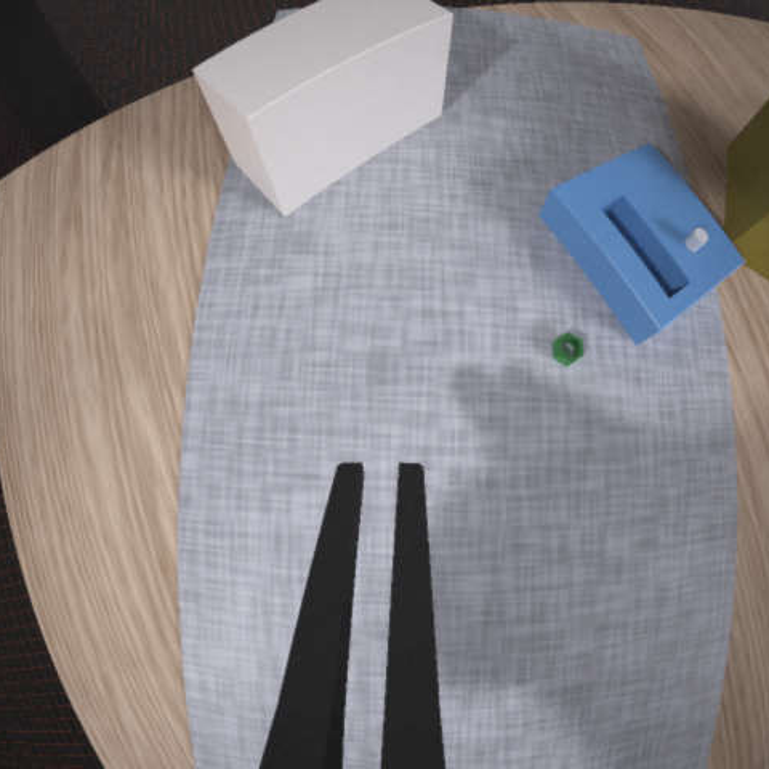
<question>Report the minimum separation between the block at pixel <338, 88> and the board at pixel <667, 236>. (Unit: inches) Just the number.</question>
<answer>2.4</answer>
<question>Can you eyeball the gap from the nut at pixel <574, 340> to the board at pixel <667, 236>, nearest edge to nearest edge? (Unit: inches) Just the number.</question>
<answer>0.8</answer>
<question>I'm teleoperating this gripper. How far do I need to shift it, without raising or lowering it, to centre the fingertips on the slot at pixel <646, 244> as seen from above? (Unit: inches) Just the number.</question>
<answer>4.6</answer>
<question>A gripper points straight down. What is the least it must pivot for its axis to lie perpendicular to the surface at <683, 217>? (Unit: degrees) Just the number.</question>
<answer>0</answer>
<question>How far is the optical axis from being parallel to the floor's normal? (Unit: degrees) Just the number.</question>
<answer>12</answer>
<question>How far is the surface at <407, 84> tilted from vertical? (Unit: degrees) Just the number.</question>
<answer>0</answer>
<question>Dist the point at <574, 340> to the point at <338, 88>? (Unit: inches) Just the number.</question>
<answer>4.4</answer>
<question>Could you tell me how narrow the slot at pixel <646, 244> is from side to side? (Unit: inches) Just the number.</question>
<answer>0.5</answer>
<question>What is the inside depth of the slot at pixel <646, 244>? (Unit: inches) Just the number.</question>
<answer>0.5</answer>
